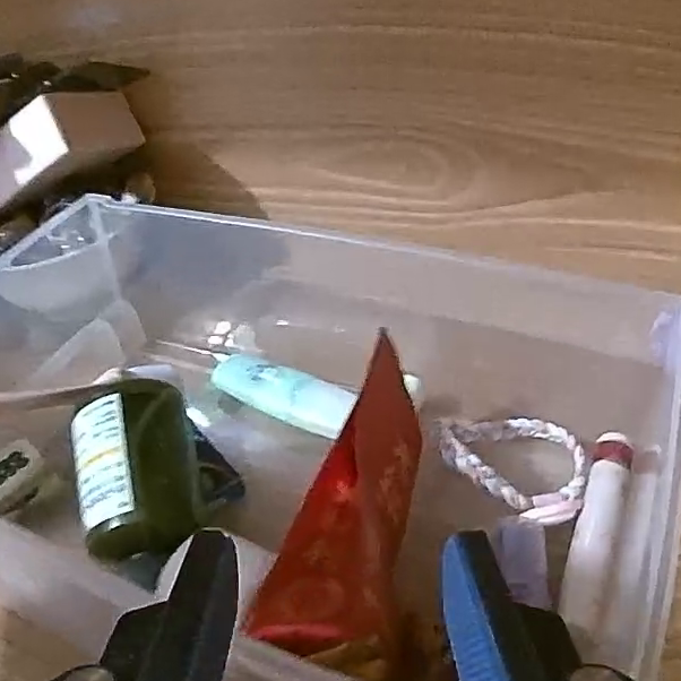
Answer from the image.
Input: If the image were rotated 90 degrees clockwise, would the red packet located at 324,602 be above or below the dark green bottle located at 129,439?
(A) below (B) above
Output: (A)
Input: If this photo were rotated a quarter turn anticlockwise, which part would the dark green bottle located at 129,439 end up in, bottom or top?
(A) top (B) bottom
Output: (B)
